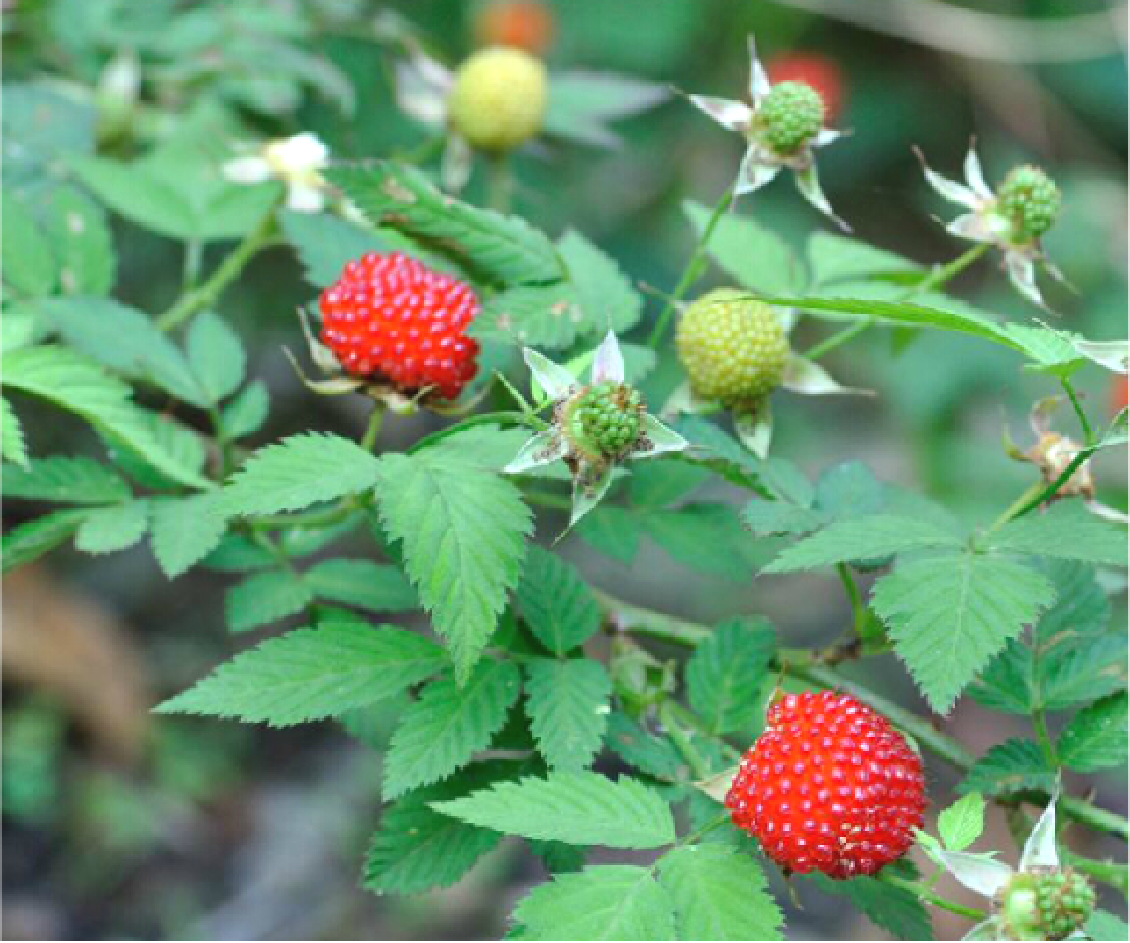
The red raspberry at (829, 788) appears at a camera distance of 0.215 meters.
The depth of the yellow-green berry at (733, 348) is 0.257 meters.
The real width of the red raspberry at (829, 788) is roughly 0.020 meters.
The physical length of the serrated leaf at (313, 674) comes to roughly 0.033 meters.
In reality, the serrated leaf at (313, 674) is 0.011 meters wide.
